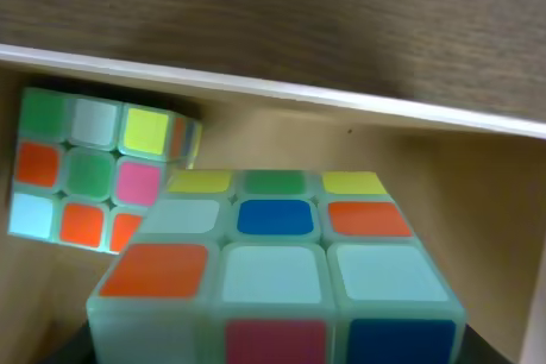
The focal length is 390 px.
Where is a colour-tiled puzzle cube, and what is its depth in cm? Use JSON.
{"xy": [318, 297], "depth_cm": 6.2}
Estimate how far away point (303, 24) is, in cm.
19.5
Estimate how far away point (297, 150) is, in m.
0.196
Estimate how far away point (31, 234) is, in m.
0.144
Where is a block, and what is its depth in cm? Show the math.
Pixel: (400, 326)
Endpoints: (337, 308), (461, 307)
Span in pixels = √((461 - 337)² + (308 - 307)²) = 124 px
Physical span ≈ 1.9 cm
Depth = focal length × physical span / span in pixels = 390 × 1.9 / 124 = 6.0 cm
